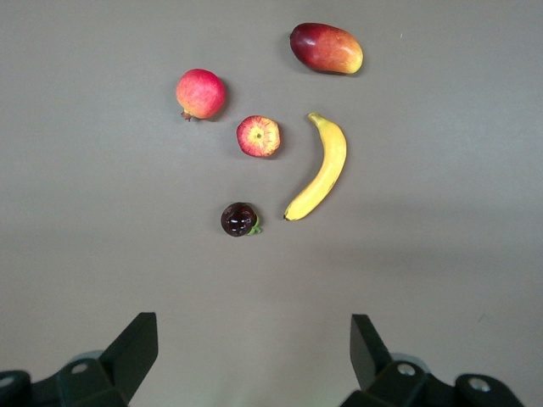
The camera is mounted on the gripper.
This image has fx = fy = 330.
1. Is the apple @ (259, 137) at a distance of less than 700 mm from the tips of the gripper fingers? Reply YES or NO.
YES
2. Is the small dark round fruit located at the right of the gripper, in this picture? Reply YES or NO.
NO
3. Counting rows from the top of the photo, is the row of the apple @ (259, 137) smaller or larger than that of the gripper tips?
Smaller.
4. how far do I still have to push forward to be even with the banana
393 mm.
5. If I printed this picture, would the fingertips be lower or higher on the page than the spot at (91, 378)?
Higher.
